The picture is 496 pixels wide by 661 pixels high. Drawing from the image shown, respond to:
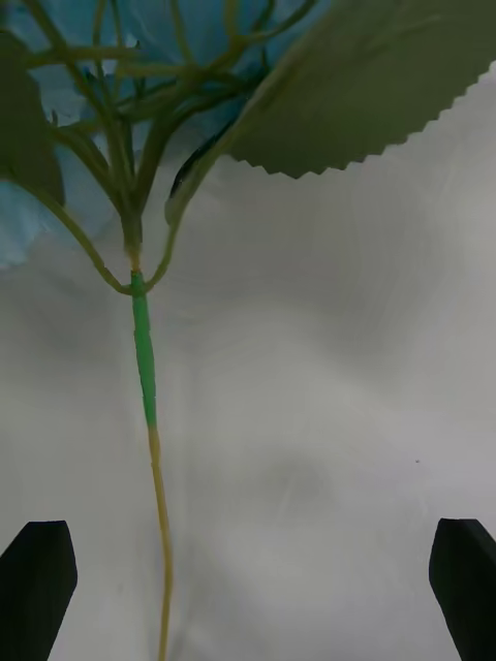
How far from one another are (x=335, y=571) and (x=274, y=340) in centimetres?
9.2

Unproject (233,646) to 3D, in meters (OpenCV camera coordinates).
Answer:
(-0.004, 0.127, 0.163)

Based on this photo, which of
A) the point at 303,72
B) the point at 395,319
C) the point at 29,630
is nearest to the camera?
the point at 29,630

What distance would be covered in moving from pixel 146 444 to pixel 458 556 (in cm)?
10.6

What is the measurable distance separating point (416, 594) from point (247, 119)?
6.90 inches

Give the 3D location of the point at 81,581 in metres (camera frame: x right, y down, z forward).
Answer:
(-0.067, 0.103, 0.166)

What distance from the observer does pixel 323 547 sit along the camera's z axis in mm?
151

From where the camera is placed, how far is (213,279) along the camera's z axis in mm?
140

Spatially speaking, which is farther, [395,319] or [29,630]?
[395,319]

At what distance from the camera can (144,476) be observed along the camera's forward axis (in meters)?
0.155

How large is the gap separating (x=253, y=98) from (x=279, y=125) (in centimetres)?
1.3

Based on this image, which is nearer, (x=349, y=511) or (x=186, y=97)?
(x=186, y=97)

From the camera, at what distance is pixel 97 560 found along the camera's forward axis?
6.43 inches

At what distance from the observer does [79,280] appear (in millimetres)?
145

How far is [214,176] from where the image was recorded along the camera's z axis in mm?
135

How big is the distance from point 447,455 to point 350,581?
0.061 metres

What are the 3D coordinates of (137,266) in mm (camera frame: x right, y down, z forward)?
(-37, -23, 142)

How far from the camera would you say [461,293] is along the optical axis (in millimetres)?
132

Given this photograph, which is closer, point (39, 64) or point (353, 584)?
point (39, 64)

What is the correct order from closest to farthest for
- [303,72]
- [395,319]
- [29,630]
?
[29,630]
[303,72]
[395,319]

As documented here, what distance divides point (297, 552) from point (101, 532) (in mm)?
77

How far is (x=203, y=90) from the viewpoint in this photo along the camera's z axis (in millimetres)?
117

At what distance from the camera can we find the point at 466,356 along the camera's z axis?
0.443ft
